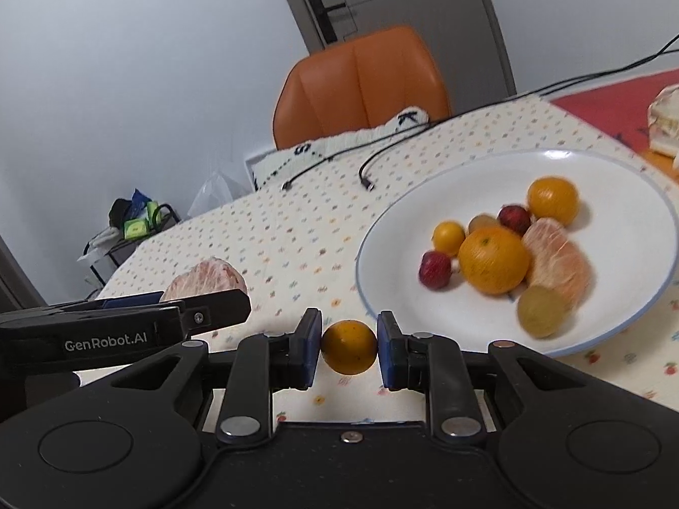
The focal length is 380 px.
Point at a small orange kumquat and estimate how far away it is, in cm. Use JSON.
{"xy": [349, 346], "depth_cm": 12.7}
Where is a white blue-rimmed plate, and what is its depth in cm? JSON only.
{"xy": [633, 198], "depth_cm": 19.8}
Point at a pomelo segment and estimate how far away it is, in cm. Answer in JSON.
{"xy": [560, 261], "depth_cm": 19.1}
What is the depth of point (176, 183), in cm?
184.2
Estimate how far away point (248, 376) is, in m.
0.073
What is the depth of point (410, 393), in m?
0.189
